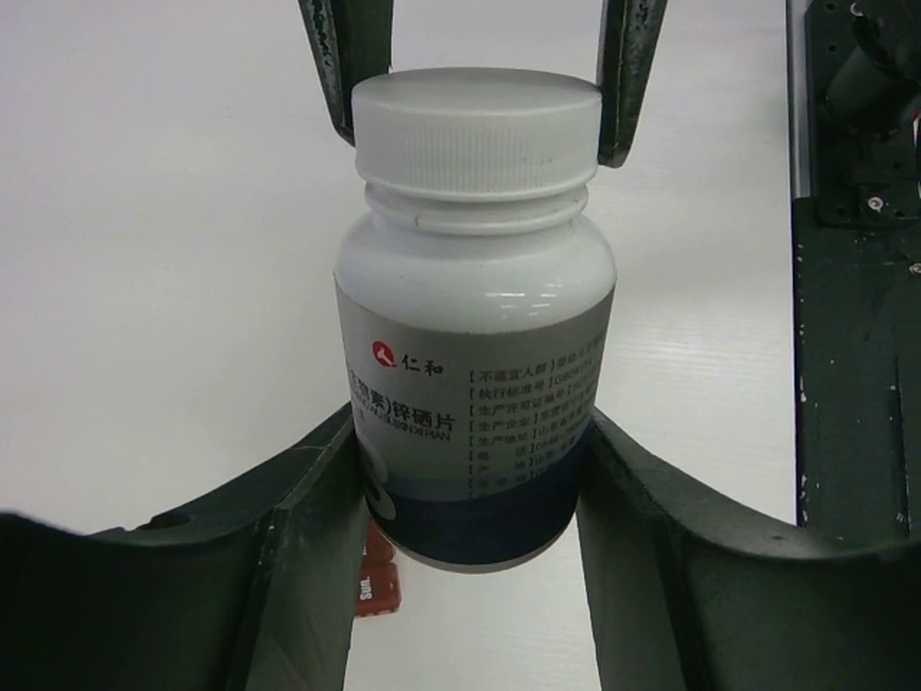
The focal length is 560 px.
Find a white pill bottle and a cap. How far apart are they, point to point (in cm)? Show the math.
White pill bottle: pixel (475, 274), depth ≈ 8.1 cm
Cap: pixel (449, 133), depth ≈ 7.4 cm
Gap in the image plane ≈ 1.8 cm
Depth gap = 8.1 − 7.4 = 0.7 cm
Straight-line distance = √(gap in the image plane² + depth gap²) = √(1.8² + 0.7²) = 1.9 cm
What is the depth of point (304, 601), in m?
0.09
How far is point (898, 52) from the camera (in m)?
0.33
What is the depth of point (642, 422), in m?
0.38
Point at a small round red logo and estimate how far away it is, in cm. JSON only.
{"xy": [382, 351], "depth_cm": 8.8}
